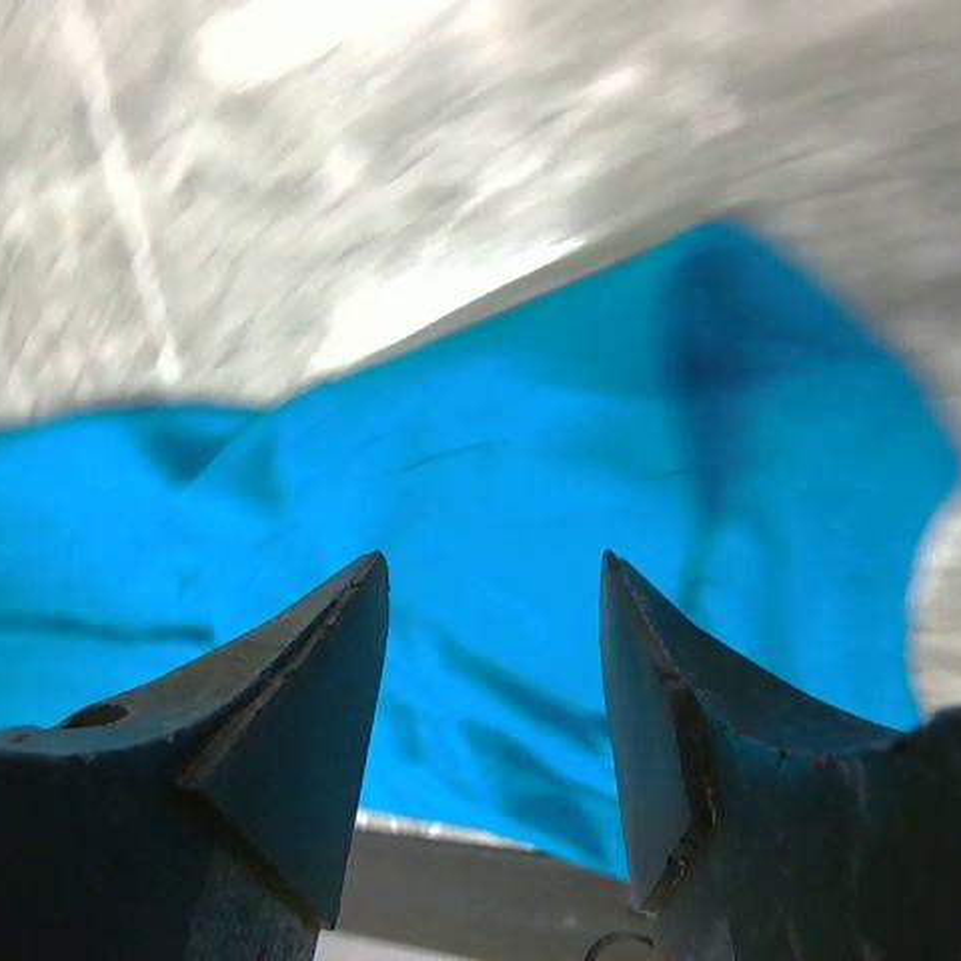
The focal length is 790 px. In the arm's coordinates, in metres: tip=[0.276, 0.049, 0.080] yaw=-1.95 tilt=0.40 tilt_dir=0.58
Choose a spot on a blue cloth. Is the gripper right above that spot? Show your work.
Blue cloth: pixel (687, 411)
Going straight down, the gripper lands at: (582, 408)
Error right in the picture ≈ 0.025 m
Error up in the picture ≈ 0.002 m
Picture right, in the arm's axes = (cos(yaw), sin(yaw)) = (cos(-1.95), sin(-1.95)) = (-0.370, -0.929)
Picture up, in the arm's axes = (-sin(yaw), cos(yaw)) = (0.929, -0.370)
Move = error right × picture right + error up × picture up = 0.025 × (-0.370, -0.929) + 0.002 × (0.929, -0.370) = (-0.007, -0.024) m
New position = tip + move = (0.276, 0.049) + (-0.007, -0.024) = (0.269, 0.025) m
Distance to move = √((-0.007)² + (-0.024)²) = 0.025 m
Lined up (within 0.02 m)? 0.025 ≥ 0.02, so no
